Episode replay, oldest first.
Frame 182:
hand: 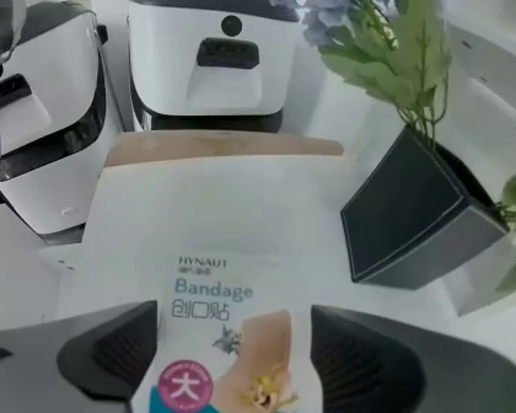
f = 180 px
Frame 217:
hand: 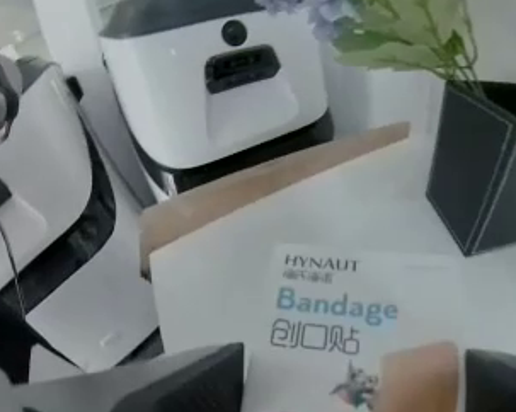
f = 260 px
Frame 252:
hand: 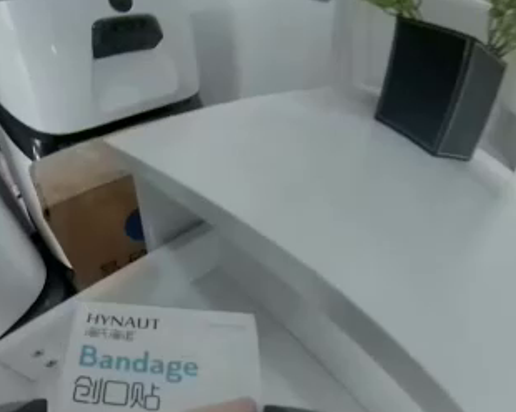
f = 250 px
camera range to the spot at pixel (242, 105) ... 28 cm
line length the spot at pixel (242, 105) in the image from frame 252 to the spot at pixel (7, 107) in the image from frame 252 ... 50 cm
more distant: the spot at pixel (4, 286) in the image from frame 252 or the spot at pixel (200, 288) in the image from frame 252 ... the spot at pixel (4, 286) in the image from frame 252
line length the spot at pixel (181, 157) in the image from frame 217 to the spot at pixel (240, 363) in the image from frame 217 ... 58 cm
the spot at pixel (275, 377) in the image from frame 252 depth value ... 23 cm
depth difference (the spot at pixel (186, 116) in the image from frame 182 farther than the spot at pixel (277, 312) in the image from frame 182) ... 39 cm
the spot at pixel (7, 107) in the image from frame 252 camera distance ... 37 cm
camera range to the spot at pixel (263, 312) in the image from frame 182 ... 11 cm
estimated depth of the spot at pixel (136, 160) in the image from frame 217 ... 71 cm
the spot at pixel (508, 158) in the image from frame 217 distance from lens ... 10 cm
